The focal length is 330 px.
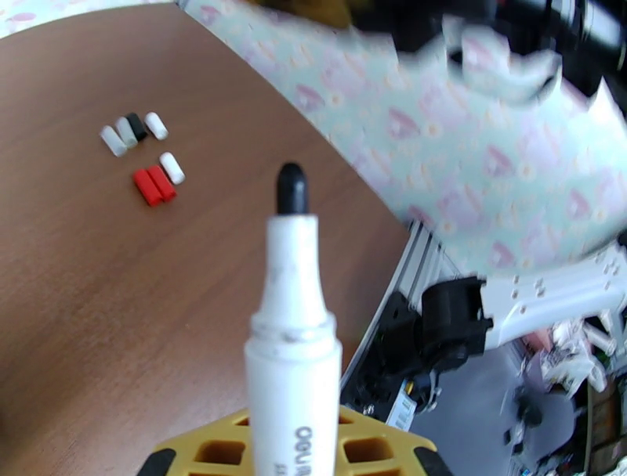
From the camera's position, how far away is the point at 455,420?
411 millimetres

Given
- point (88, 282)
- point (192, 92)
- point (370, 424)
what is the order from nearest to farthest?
point (370, 424) → point (88, 282) → point (192, 92)

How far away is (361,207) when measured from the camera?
0.507m

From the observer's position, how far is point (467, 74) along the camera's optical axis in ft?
1.425

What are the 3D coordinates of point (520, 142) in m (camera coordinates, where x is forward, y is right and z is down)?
(0.442, 0.381, -0.184)

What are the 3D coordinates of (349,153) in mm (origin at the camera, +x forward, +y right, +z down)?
(620, 99, -185)

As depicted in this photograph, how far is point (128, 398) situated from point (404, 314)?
36.0 cm

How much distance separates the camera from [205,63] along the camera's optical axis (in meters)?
0.466

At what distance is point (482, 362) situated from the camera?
523mm

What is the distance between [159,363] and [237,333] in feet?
0.267

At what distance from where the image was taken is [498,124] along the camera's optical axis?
1.474 ft

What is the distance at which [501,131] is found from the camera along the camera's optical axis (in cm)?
45.3

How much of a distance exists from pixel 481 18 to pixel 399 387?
39.6 cm

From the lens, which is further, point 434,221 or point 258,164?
point 434,221

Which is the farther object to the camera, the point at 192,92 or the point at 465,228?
the point at 465,228

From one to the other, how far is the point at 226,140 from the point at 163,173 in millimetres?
113

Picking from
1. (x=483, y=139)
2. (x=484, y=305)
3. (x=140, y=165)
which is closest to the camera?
(x=484, y=305)

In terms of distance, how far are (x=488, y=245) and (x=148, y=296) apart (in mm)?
589

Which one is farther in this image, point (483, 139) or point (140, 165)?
point (483, 139)

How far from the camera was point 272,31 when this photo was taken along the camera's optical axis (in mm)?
549

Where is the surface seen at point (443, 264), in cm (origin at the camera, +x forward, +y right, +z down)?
(58.3, 27.5, 2.9)

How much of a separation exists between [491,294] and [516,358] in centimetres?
52.6

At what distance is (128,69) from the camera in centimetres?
36.6
